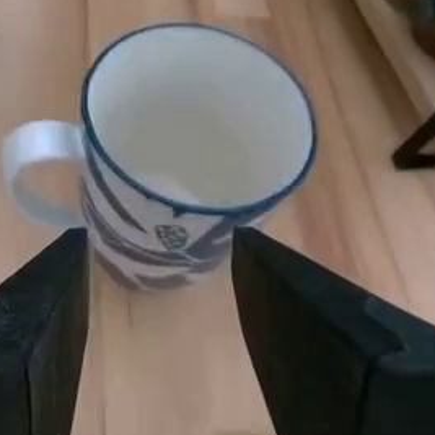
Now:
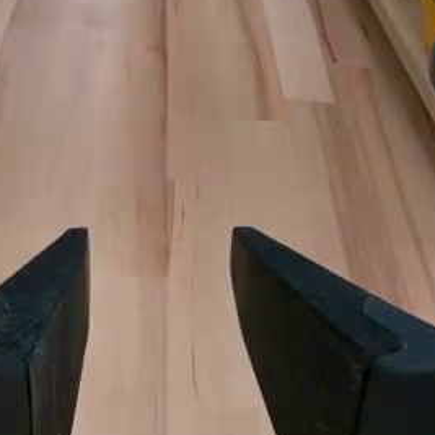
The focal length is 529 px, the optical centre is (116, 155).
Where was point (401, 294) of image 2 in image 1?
[343, 215]
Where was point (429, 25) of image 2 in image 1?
out of view
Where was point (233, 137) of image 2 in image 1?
hidden
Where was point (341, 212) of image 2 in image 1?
hidden
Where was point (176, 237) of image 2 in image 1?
hidden
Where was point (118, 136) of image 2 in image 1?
[34, 63]
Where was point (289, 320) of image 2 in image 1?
on the gripper
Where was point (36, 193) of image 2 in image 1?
out of view
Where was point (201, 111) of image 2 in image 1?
[126, 31]
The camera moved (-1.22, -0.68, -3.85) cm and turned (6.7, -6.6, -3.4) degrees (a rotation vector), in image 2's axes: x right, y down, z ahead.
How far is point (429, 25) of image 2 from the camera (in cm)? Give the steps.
In image 1: out of view, so can't triangulate
Depth ~ 38.9 cm
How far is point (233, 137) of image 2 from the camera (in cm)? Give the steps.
In image 1: hidden, so can't triangulate
Depth ~ 39.0 cm
